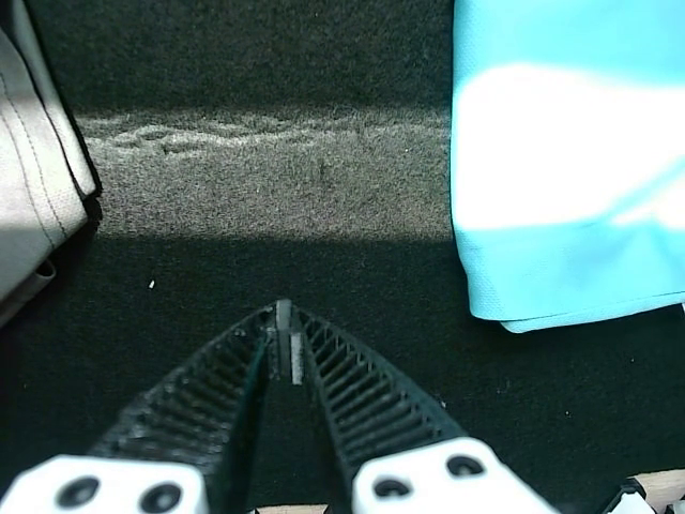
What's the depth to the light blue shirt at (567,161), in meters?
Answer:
0.213 m.
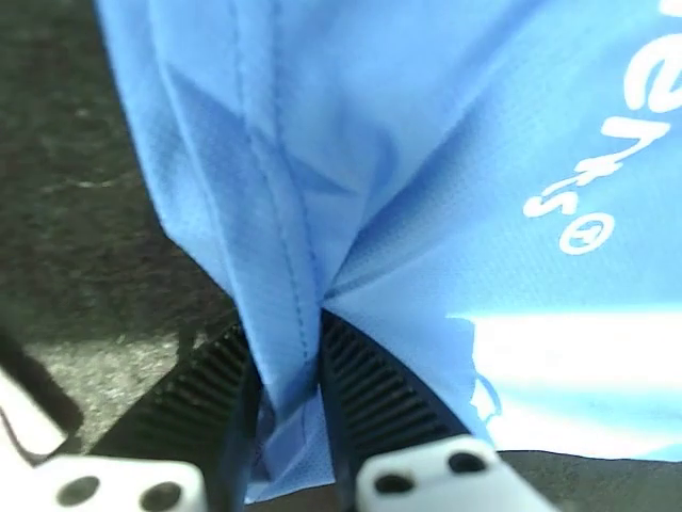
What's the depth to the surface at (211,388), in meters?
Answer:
0.095 m.
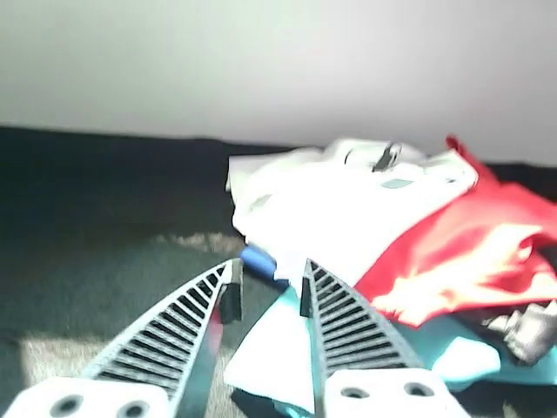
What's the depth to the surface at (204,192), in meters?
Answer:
0.444 m.
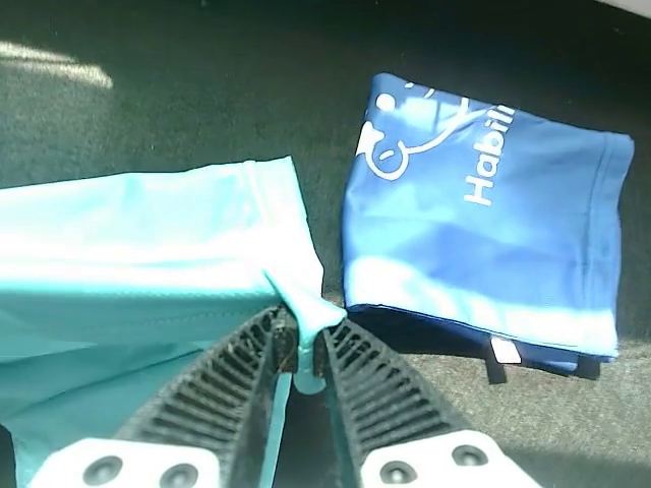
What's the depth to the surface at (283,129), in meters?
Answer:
0.295 m.
